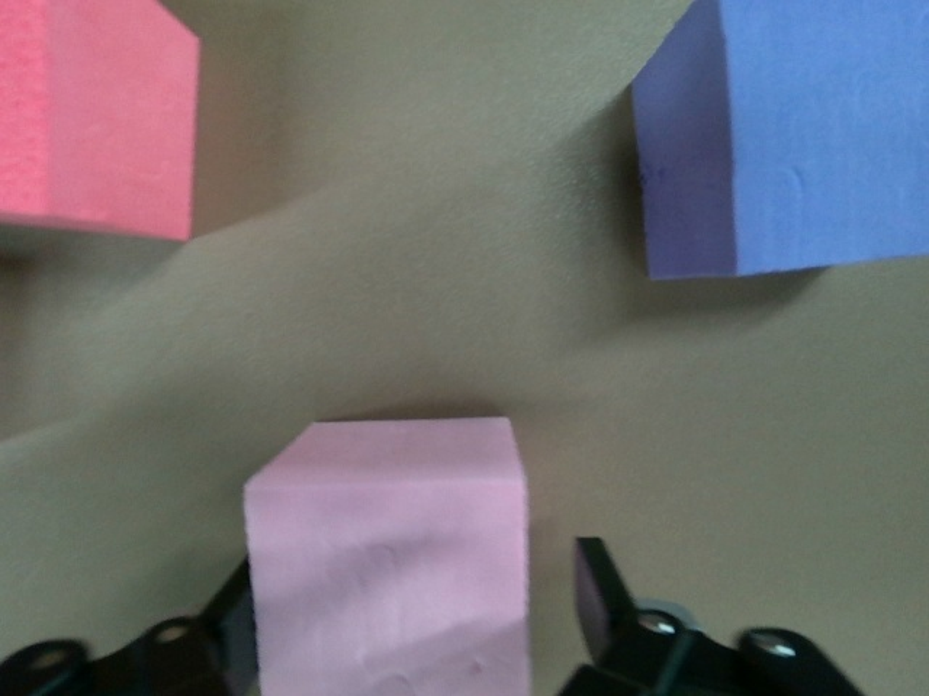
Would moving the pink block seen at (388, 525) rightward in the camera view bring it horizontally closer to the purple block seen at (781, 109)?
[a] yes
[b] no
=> a
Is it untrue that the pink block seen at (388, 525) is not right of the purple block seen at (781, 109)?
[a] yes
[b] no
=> b
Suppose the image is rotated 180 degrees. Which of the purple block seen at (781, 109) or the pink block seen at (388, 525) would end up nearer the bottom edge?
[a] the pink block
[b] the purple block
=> b
